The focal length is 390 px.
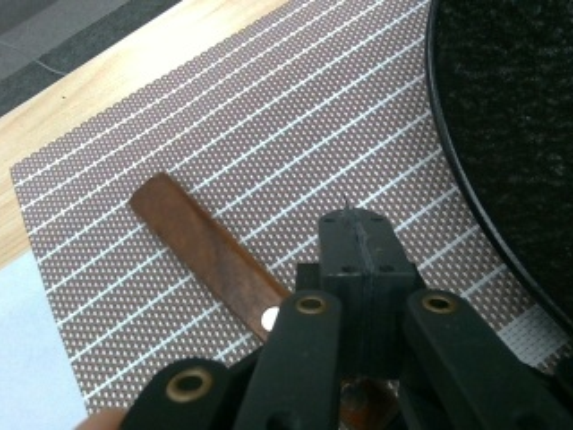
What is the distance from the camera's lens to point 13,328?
137 mm

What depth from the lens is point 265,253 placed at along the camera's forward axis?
12.4 centimetres

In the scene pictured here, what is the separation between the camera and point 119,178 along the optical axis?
15.0cm

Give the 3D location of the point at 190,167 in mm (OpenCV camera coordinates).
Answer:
(-34, -17, 144)

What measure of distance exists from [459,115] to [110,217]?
121 millimetres

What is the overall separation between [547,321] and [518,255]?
28mm

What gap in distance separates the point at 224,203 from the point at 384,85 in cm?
7.0

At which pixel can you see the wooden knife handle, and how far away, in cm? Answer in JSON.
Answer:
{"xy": [199, 242], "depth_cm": 12.5}

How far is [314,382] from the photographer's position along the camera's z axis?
0.05 meters

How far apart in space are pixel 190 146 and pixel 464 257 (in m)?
0.10

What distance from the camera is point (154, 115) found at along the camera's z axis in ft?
0.52

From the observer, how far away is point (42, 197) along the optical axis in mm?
156

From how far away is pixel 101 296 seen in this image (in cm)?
13.3

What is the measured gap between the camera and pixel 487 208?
3.50 inches

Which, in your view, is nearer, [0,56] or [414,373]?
[414,373]

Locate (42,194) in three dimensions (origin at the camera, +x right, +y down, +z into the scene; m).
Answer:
(-0.094, -0.008, 0.157)

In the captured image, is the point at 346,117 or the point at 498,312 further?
the point at 346,117

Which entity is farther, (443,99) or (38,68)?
(38,68)
